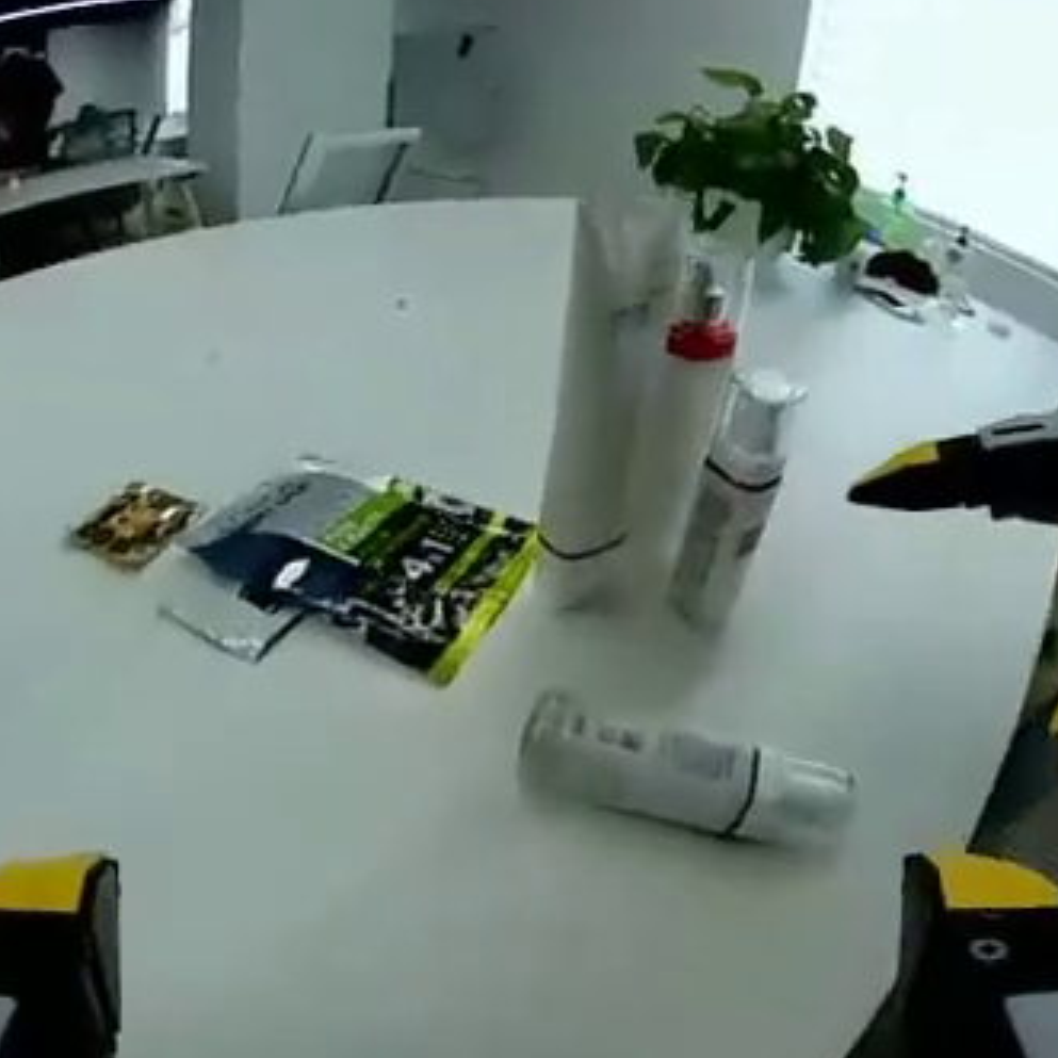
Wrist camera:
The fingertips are 10 centimeters off the work surface.
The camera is 21 centimeters above the work surface.
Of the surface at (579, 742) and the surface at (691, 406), the surface at (579, 742) is lower.
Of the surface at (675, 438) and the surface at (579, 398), the surface at (675, 438) is lower.
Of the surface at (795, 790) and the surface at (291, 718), the surface at (795, 790) is higher.
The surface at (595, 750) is 3 centimeters above the work surface.
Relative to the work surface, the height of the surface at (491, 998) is 0 centimeters.
